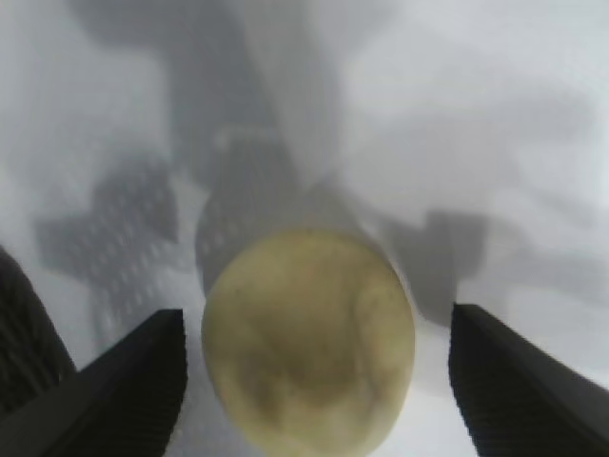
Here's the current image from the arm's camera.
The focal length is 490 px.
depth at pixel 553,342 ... 5.6 inches
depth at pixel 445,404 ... 6.1 inches
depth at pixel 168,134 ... 6.5 inches
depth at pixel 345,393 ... 4.8 inches
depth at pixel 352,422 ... 4.8 inches
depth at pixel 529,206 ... 5.3 inches
